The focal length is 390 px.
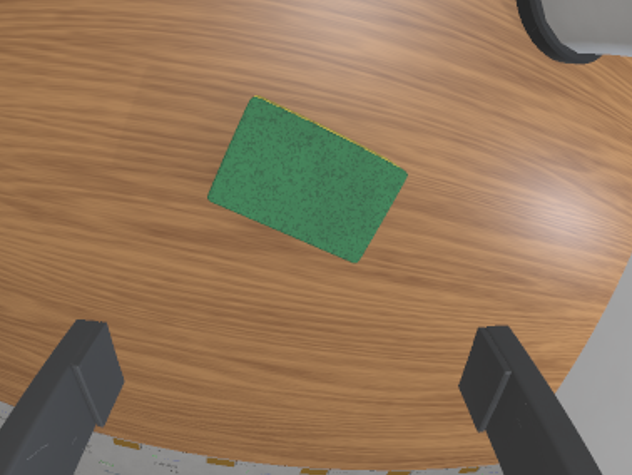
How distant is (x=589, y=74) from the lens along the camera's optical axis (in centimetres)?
24.8

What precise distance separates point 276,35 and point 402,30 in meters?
0.08

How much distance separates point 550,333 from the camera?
13.55 inches

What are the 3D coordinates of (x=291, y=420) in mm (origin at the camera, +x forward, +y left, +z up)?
(348, 21, -175)

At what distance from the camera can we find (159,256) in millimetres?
271

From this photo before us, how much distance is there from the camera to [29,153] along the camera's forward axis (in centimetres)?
22.9

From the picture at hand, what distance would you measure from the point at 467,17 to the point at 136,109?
0.23 metres

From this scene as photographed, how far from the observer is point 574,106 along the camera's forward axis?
25.8cm

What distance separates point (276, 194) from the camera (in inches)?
8.87

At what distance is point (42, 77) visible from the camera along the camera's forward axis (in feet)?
0.69

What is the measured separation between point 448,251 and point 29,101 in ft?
1.09

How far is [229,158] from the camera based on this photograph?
214 mm

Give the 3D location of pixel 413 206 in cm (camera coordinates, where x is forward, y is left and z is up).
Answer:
(27.7, -7.0, 2.2)
